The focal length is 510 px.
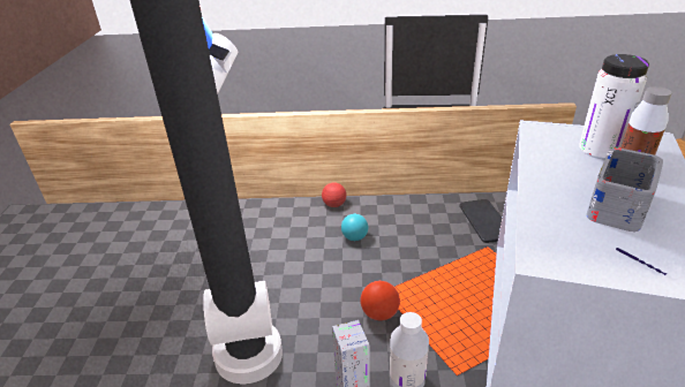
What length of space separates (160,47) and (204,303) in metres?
0.380

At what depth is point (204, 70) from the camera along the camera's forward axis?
1.771ft

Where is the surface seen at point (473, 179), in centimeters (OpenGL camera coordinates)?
(34.3, 3.6, -136.0)

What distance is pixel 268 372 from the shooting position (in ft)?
2.599

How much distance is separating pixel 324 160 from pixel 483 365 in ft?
2.281

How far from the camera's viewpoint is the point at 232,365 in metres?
0.778

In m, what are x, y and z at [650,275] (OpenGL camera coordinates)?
(0.338, -0.091, -0.563)

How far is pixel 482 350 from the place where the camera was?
0.825 metres

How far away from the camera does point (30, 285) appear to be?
100.2 centimetres

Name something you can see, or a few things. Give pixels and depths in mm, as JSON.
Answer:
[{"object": "bin", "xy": [620, 198], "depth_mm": 615}, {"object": "jar", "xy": [612, 103], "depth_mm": 723}, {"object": "ball", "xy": [354, 227], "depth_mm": 1043}]

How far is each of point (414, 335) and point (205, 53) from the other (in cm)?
45.4

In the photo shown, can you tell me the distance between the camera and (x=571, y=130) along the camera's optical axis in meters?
0.853

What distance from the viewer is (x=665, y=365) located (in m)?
0.585

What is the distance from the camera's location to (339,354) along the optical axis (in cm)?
63.2
